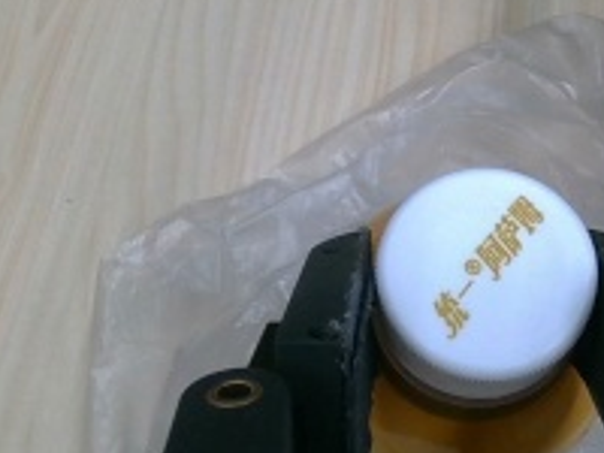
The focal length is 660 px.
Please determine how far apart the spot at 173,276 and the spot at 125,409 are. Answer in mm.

54 millimetres

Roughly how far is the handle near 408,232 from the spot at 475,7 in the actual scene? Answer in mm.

I can't answer that: there isn't a handle in the photo.

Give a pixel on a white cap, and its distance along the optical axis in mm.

484,279, 69 millimetres

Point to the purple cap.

I can't find the purple cap in this picture.

